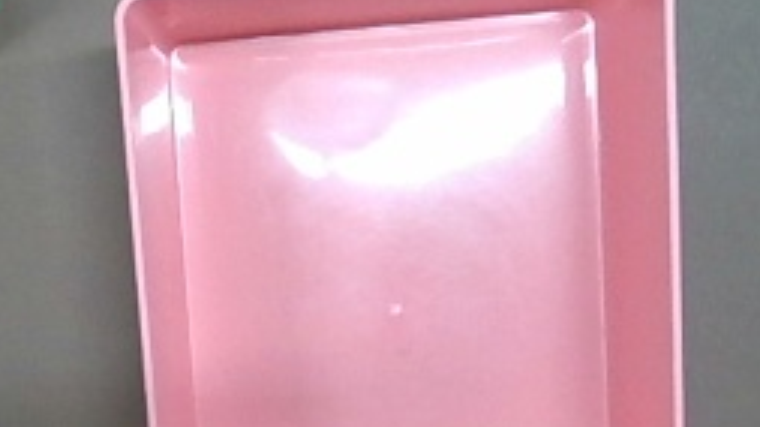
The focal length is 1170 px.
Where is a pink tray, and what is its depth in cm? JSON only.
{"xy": [404, 169], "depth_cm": 60.7}
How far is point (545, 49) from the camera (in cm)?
59.1
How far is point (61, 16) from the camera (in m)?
0.61
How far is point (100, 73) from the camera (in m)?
0.61
